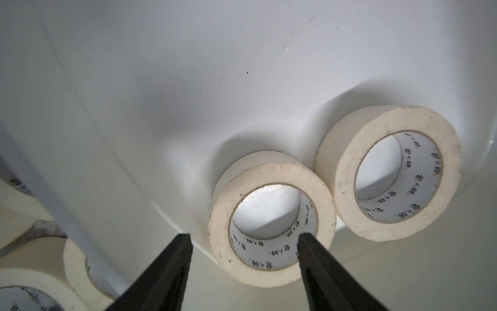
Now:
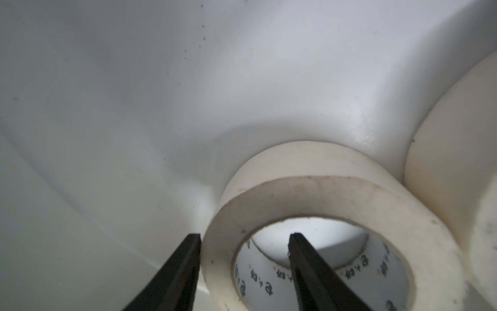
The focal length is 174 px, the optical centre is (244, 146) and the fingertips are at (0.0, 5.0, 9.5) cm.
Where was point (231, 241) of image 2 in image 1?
[233, 202]
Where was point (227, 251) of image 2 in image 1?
[229, 206]
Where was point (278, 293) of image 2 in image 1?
[248, 249]
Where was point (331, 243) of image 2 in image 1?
[280, 215]
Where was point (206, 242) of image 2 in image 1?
[217, 204]
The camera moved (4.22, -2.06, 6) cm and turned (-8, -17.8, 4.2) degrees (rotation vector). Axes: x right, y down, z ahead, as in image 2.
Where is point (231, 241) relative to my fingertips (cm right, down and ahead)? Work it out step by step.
Match in image 1: (233, 202)
Lens distortion: small
Without the rotation = (233, 202) rotated by (8, 17.8, -4.2) degrees = (291, 176)
Shift in y = 176 - 241 = -65 px
Pixels from centre = 176 - 146 = 30 px
Depth = (focal length * move down - pixels from centre * move ahead) / shift = (174 * (-2.06) - 30 * 6) / (-65) = (-358.44 - 180) / (-65) = -538.44 / (-65) = 8.3 cm
Right of the camera ≈ -0.6 cm
Down from the camera ≈ 4.3 cm
From the fingertips = (right, down, depth) - fingertips = (-0.6, 4.3, 8.3) - (0.0, 5.0, 9.5) = (-0.6, -0.7, -1.2) cm
Between the fingers? maybe
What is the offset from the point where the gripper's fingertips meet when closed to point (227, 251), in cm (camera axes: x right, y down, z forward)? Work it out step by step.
Match in image 1: (229, 206)
Lens distortion: small
Without the rotation = (229, 206) rotated by (8, 17.8, -4.2) degrees = (287, 180)
Shift in y = 180 - 251 = -71 px
Pixels from centre = 180 - 146 = 34 px
Depth = (focal length * move down - pixels from centre * move ahead) / shift = (174 * (-2.06) - 34 * 6) / (-71) = (-358.44 - 204) / (-71) = -562.44 / (-71) = 7.9 cm
Right of the camera ≈ -0.8 cm
Down from the camera ≈ 4.5 cm
From the fingertips = (right, down, depth) - fingertips = (-0.8, 4.5, 7.9) - (0.0, 5.0, 9.5) = (-0.8, -0.5, -1.6) cm
Between the fingers? maybe
